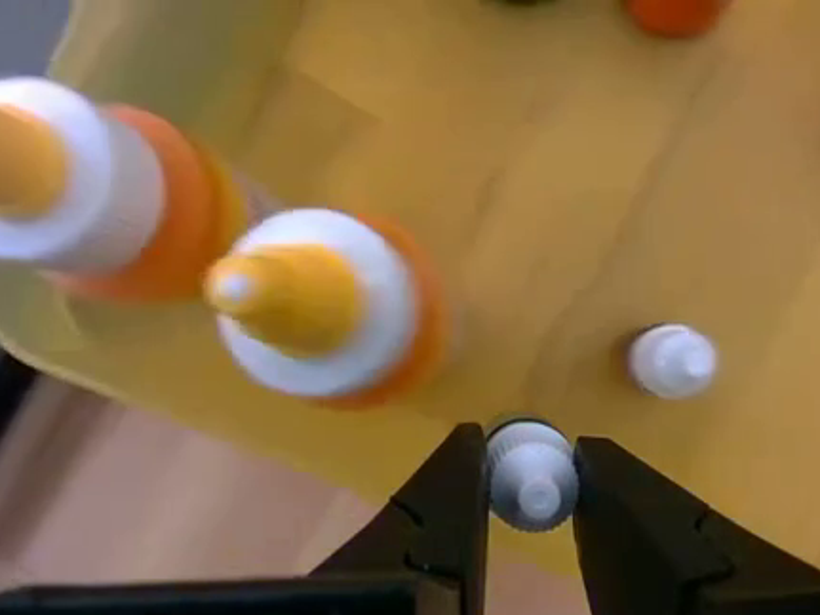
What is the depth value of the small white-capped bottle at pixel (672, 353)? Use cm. Close to 13.7 cm.
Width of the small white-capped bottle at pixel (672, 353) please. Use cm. Around 1.9 cm across.
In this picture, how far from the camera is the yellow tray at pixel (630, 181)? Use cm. Roughly 18.0 cm from the viewpoint.
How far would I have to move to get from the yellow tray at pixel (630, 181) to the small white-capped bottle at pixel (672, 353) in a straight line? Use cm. Somewhere around 6.6 cm.
